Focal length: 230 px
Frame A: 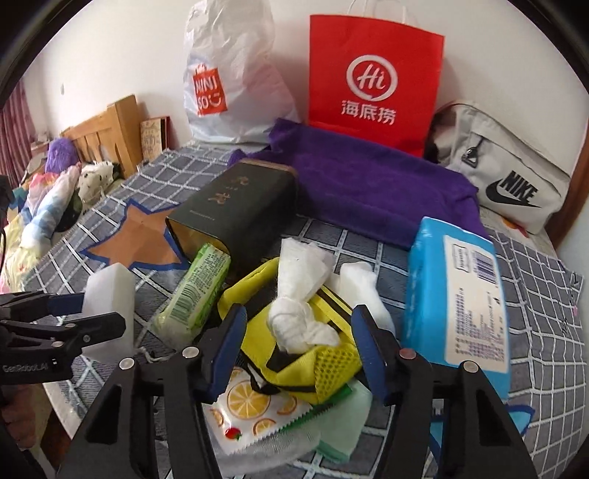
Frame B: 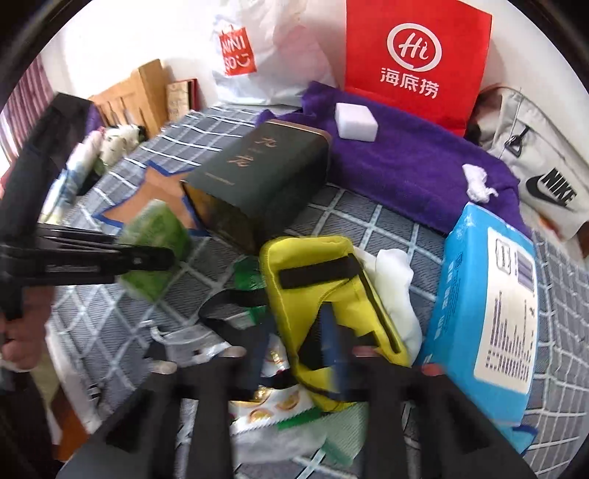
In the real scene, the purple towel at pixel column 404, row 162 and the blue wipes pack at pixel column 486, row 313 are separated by 224 mm, point to point.
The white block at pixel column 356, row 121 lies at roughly 262 mm from the camera.
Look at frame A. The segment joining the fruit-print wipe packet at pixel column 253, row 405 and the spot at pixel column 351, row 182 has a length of 300 mm.
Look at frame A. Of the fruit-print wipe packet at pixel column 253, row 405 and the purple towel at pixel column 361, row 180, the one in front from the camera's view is the fruit-print wipe packet.
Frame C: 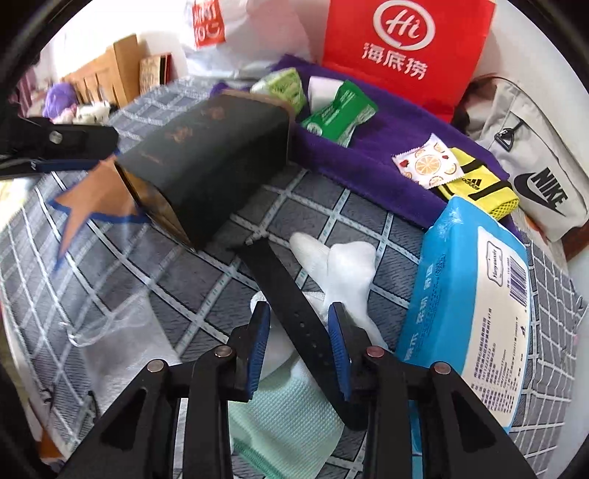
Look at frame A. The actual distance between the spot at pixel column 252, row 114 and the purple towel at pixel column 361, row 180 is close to 225 mm.
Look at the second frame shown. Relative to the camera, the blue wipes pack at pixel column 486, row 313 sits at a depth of 97 mm.
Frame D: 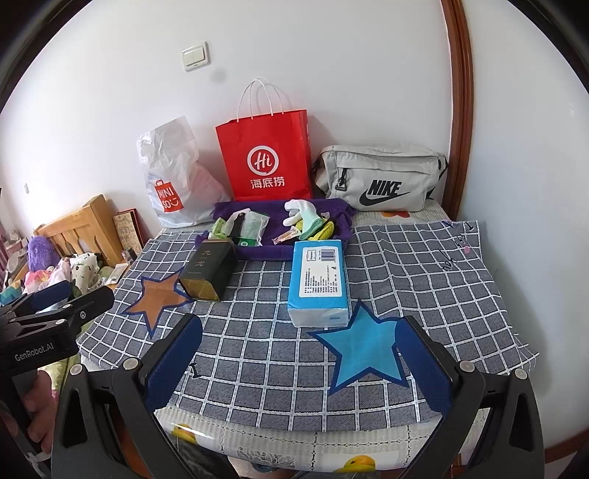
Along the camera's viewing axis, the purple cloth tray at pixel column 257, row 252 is 478 mm out.
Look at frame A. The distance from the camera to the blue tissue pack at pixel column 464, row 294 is 132 mm.
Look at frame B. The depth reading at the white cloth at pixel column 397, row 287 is 124 mm.
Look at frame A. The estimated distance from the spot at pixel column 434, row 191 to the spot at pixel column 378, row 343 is 326 mm.
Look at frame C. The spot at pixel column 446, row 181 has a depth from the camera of 177 mm.
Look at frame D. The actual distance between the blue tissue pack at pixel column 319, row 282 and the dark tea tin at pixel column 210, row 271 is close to 198 mm.
